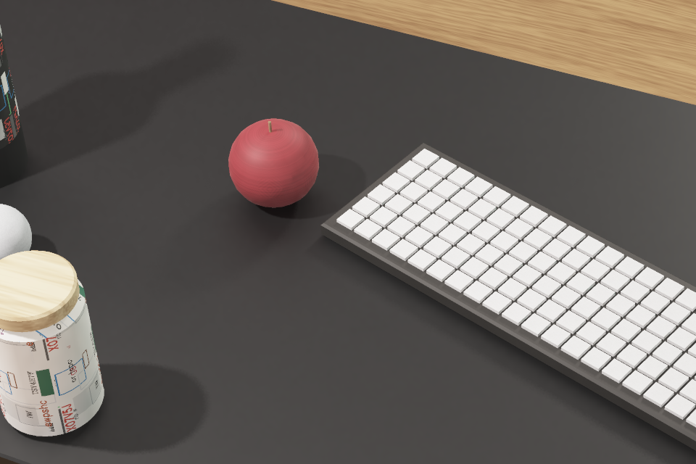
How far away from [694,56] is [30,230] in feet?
5.79

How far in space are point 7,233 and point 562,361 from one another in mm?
452

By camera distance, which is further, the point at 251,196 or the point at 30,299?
the point at 251,196

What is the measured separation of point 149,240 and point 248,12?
310 mm

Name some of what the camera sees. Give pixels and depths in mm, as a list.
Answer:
- jar (46, 346): 1459 mm

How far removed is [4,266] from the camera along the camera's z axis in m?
1.48

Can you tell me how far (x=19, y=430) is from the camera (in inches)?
60.12

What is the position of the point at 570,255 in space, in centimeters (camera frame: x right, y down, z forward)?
(17.6, 1.9, 161.7)

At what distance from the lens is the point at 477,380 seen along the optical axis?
154.8 centimetres

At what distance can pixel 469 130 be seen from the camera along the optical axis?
1.76 meters

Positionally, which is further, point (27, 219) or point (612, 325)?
point (27, 219)

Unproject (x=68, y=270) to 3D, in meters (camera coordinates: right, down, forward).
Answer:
(-0.202, 0.027, 1.475)

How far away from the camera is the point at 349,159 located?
1.74 metres

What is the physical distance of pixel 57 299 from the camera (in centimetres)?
145.3

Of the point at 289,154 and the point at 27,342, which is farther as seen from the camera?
the point at 289,154

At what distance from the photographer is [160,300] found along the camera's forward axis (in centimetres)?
162.9

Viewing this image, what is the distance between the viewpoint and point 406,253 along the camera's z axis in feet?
5.34

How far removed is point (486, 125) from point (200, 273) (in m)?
0.29
